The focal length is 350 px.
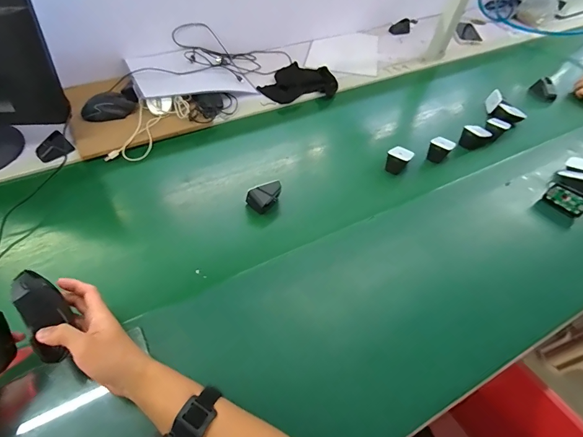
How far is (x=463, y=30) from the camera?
1411 millimetres

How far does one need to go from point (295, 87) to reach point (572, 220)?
0.66m

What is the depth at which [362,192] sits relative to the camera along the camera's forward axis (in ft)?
2.49

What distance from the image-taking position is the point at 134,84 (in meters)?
0.81

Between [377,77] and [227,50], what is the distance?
44.4 cm

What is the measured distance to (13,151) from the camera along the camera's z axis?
664 mm

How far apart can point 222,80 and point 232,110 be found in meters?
0.09

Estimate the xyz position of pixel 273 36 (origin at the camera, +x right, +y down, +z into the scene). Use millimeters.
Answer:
(-59, -551, 1046)

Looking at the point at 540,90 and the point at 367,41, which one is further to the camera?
the point at 367,41

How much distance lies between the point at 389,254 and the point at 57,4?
889 mm

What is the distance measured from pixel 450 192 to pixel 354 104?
1.217 feet

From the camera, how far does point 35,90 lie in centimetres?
60.8

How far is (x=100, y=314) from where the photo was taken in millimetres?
399

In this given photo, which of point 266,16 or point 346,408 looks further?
point 266,16

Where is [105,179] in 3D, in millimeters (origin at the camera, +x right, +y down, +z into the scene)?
(-382, -80, 668)

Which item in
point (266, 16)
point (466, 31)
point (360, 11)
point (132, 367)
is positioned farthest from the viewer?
point (466, 31)

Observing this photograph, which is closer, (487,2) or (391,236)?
(391,236)

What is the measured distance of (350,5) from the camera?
109.1cm

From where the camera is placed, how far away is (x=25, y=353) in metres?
0.41

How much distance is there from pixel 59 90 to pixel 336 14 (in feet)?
2.76

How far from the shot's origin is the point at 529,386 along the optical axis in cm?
69.5

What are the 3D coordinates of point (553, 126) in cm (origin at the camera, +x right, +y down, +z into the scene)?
(66.2, -23.5, 96.8)

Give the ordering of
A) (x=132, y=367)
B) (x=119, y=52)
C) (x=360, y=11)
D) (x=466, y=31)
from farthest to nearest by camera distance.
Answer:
(x=466, y=31), (x=360, y=11), (x=119, y=52), (x=132, y=367)
